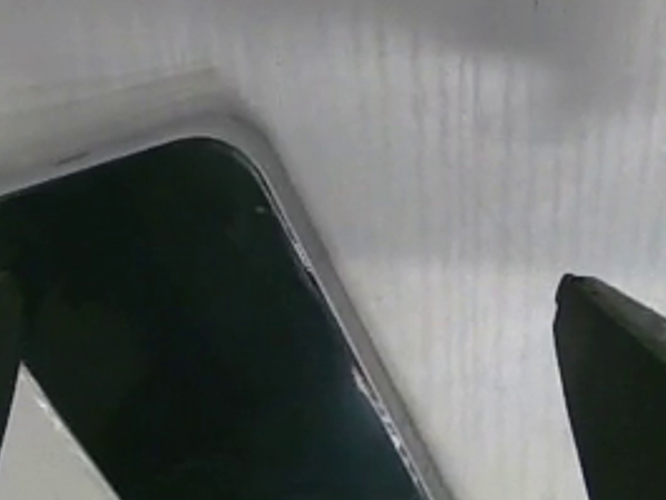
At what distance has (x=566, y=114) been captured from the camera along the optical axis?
0.172m

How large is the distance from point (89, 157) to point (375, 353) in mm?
73

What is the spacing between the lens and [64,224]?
19.2cm

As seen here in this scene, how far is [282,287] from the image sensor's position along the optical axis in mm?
198

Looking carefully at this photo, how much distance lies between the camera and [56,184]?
0.187m

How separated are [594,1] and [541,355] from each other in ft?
0.259

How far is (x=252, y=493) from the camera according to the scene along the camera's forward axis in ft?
0.772

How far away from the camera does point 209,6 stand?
0.167 meters

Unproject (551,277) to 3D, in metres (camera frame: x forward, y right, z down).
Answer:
(0.194, 0.042, 0.005)

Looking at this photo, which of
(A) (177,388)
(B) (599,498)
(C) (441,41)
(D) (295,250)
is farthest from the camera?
(A) (177,388)

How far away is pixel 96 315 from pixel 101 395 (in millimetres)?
24

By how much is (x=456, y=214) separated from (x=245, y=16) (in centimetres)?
5.5

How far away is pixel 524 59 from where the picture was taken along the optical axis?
16.6 centimetres

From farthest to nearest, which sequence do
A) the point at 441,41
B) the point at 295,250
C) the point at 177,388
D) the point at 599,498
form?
the point at 177,388 → the point at 295,250 → the point at 441,41 → the point at 599,498

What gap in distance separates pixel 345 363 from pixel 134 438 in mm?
54

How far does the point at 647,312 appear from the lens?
127mm

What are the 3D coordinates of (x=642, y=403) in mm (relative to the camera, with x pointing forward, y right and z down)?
(116, 35, 17)

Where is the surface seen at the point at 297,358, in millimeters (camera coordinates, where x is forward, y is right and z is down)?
(209, -8, 22)

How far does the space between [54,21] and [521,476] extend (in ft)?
0.471

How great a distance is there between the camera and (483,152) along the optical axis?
178mm

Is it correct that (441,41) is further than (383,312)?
No

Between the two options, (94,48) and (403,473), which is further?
(403,473)

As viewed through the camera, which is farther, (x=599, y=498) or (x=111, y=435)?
(x=111, y=435)
